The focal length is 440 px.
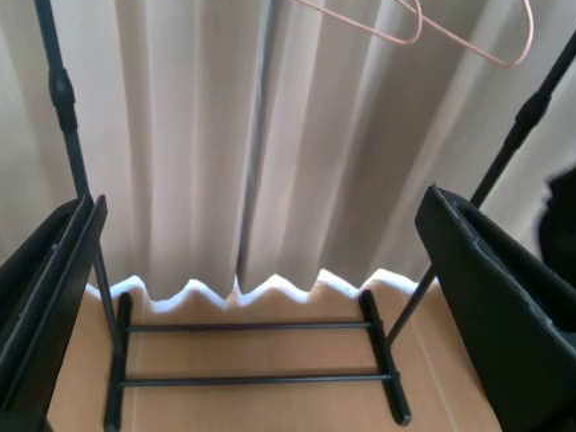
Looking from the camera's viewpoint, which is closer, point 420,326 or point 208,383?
point 208,383

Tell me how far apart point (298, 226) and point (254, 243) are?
132mm

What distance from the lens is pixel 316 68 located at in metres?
0.887

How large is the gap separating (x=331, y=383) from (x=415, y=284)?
0.465 metres

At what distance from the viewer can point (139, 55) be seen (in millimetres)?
767

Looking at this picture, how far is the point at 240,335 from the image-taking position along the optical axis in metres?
1.286

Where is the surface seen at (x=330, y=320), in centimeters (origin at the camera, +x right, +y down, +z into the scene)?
(12.5, 32.3, 137.7)

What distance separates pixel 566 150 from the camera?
1.132m

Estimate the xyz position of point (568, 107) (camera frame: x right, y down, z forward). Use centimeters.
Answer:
(62.3, -24.4, 107.0)

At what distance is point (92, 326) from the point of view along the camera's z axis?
1.220 meters

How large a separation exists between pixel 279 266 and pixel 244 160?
1.594 ft

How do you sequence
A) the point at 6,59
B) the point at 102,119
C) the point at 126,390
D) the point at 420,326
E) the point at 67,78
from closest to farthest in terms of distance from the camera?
the point at 67,78, the point at 6,59, the point at 102,119, the point at 126,390, the point at 420,326

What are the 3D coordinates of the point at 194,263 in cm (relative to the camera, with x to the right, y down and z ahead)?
(-28.2, 14.0, 128.0)

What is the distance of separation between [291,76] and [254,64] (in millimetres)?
86

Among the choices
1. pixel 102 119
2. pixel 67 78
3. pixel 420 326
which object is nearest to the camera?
pixel 67 78

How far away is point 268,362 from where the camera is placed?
124.2 centimetres

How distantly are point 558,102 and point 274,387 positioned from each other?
3.164ft

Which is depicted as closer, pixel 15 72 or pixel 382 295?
pixel 15 72

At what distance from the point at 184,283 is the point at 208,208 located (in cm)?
33.4

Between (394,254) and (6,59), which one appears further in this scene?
(394,254)

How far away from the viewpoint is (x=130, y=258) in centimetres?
120.0

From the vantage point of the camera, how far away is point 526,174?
120.6cm

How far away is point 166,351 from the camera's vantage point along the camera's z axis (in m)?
1.207
